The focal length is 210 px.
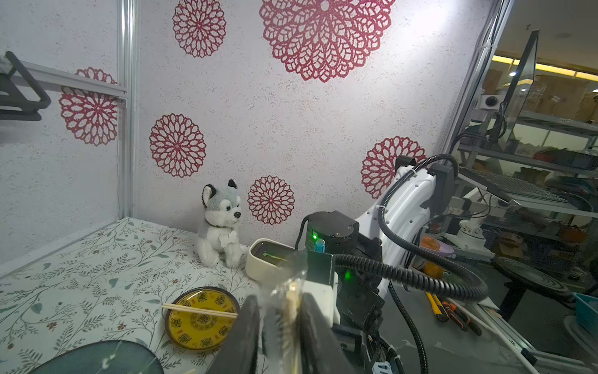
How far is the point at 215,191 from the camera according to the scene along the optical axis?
573 mm

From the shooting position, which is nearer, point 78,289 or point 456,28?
point 78,289

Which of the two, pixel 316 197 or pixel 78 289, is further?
pixel 316 197

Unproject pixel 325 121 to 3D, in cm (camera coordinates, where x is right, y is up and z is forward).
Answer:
(13.1, 18.9, 66.8)

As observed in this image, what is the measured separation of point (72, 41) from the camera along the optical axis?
51.8cm

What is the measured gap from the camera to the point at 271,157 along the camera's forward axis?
27.96 inches

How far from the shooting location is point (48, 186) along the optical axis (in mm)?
528

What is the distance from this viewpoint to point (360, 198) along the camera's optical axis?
2.326 ft

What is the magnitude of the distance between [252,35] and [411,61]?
478 mm

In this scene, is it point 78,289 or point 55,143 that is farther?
point 55,143

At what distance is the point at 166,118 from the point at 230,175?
11.13 inches

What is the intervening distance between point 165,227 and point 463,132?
1.008 metres

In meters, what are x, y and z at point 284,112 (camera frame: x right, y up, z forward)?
(0.000, 0.218, 0.675)

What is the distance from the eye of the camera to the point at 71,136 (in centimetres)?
56.3

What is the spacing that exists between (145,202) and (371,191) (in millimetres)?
823

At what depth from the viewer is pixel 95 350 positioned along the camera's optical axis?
13.47 inches

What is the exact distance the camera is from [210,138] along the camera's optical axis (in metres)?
0.718

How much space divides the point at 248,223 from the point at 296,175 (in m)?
0.246

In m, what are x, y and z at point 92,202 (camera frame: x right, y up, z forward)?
(-0.598, -0.051, 0.655)

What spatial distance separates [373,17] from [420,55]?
166 millimetres

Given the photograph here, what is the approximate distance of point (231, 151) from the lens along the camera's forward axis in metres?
0.720
